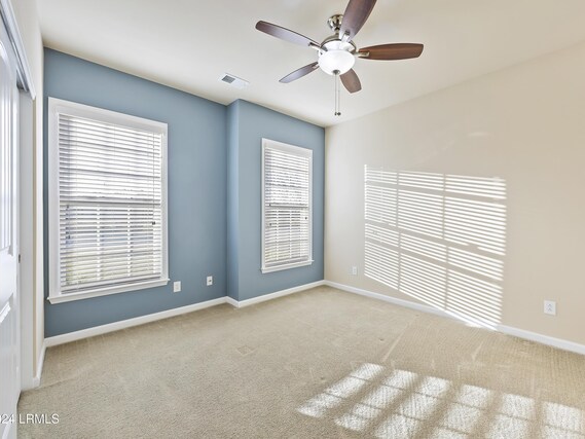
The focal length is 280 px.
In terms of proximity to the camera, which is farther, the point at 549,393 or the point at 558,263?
the point at 558,263

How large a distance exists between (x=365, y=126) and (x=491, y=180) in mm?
1902

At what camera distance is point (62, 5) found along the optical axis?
2185 mm

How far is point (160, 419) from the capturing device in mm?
1779

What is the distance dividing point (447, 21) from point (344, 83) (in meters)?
0.90

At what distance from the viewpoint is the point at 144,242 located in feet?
10.7

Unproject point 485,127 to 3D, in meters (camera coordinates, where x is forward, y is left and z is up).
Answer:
(2.99, -2.10, 0.99)

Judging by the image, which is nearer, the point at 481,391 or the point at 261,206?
the point at 481,391

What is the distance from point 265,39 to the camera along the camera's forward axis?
2.49 metres

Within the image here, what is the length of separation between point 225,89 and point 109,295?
2.64 m

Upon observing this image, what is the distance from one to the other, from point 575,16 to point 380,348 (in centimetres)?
312

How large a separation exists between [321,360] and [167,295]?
6.71 feet

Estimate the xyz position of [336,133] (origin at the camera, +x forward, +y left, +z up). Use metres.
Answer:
(4.67, -0.74, 1.43)

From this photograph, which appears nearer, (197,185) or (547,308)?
(547,308)

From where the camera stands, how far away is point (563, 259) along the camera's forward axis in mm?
2509

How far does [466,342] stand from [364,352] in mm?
1054

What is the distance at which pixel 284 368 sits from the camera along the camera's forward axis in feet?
7.60

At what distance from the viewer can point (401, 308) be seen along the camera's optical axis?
3635mm

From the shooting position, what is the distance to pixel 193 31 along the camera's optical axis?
94.9 inches

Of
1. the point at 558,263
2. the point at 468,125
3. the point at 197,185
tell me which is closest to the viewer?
the point at 558,263

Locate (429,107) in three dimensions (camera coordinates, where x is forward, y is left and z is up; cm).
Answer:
(345, -171, 139)

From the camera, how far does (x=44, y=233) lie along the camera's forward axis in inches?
106

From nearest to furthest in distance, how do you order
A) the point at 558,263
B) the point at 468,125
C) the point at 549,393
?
the point at 549,393
the point at 558,263
the point at 468,125
